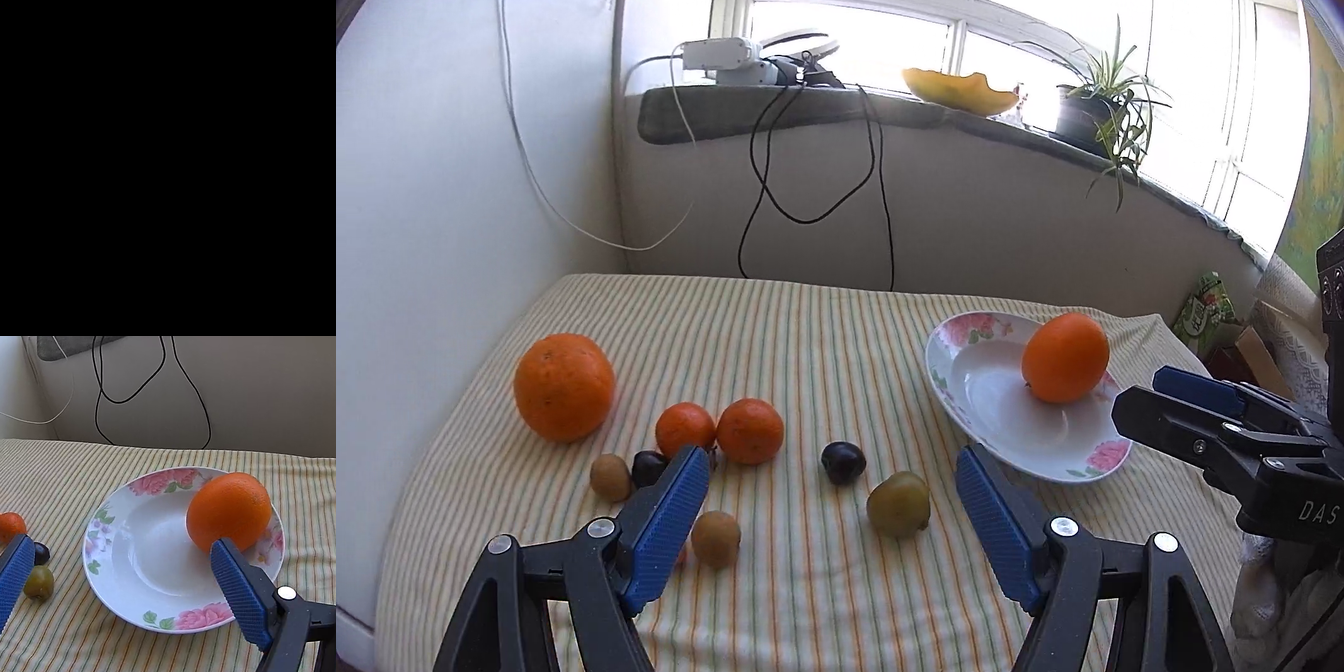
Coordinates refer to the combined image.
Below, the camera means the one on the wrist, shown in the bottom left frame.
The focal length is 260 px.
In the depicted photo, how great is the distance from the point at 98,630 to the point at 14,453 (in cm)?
36.7

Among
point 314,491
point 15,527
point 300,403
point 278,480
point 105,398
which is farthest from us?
point 105,398

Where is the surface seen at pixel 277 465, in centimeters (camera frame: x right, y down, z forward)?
(14.2, -4.5, 31.1)

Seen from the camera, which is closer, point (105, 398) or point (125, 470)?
point (125, 470)

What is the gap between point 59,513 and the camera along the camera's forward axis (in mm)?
293

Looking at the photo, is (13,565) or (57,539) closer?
(13,565)

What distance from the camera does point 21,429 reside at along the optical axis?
1.746 ft

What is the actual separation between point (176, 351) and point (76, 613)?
0.446m

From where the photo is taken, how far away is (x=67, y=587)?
0.730 ft

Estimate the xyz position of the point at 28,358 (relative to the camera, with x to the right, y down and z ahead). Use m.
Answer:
(-0.334, -0.356, 0.496)

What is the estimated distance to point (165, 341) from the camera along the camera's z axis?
40.5cm

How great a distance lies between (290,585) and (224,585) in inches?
5.34

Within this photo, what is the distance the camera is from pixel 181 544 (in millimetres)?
243

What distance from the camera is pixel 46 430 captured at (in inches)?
24.33

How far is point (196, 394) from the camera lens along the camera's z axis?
1.563ft

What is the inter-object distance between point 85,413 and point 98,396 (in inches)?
2.58

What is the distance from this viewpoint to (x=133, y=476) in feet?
1.076
